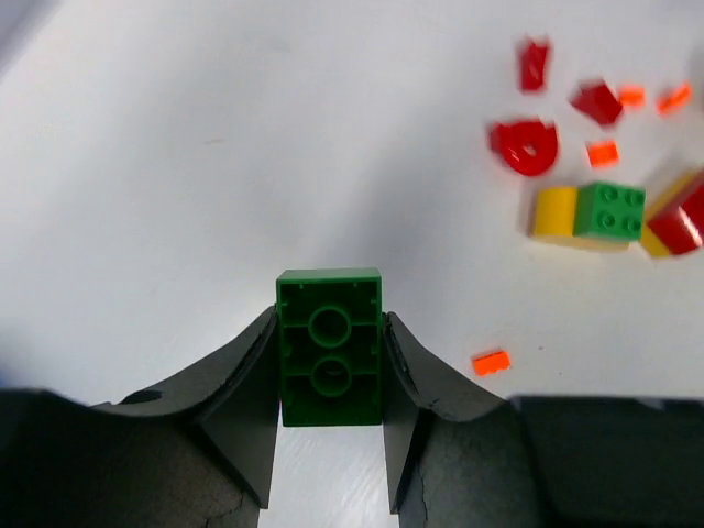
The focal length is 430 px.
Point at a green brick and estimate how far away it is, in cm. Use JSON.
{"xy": [609, 208], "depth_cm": 27.0}
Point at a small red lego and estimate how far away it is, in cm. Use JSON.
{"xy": [595, 99], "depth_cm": 31.9}
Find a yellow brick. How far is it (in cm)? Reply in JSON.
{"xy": [556, 202], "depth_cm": 29.4}
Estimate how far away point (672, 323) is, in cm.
32.5
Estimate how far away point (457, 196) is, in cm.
32.1
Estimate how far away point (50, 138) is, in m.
0.305
